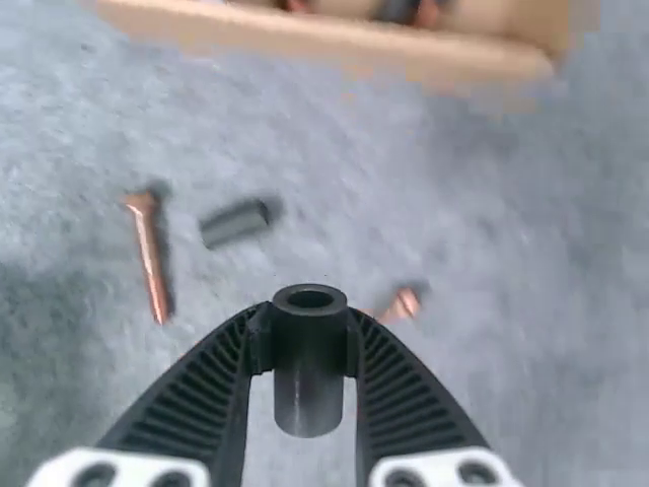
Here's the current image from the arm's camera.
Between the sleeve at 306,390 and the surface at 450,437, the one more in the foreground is the surface at 450,437.
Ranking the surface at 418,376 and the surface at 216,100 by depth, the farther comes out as the surface at 216,100.
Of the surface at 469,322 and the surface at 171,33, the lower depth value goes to the surface at 171,33.
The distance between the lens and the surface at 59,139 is 247 millimeters.
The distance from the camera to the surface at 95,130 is 246 millimeters.
